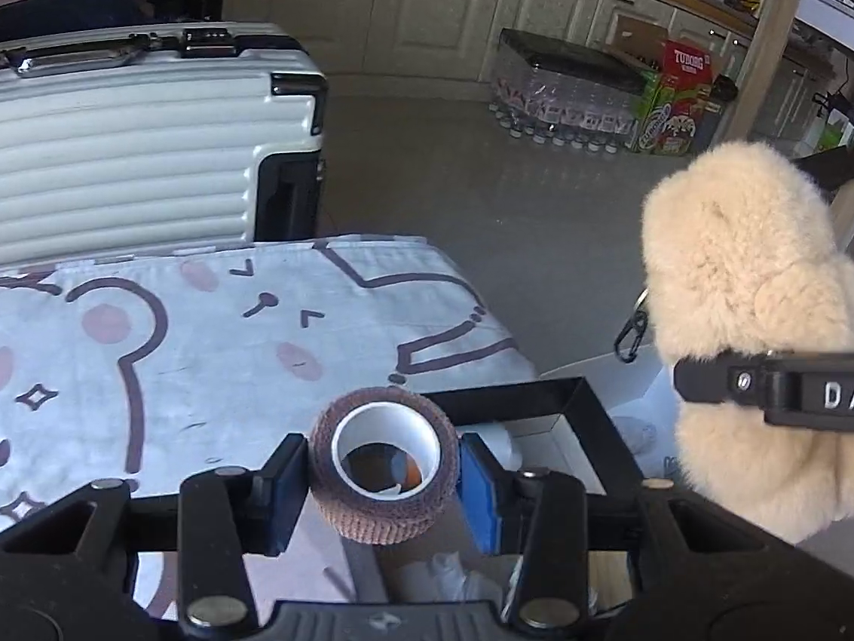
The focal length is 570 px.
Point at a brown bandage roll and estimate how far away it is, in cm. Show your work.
Position in the image: (394, 418)
Edges: (383, 387), (383, 544)
Span in pixels = 544 - 387 = 157 px
Physical span: about 4.1 cm
Depth = focal length * physical span / span in pixels = 570 * 4.1 / 157 = 14.9 cm
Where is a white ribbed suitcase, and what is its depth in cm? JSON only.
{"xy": [114, 142], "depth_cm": 43.3}
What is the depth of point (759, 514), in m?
0.148
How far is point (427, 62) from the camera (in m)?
1.369
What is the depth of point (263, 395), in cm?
42.7
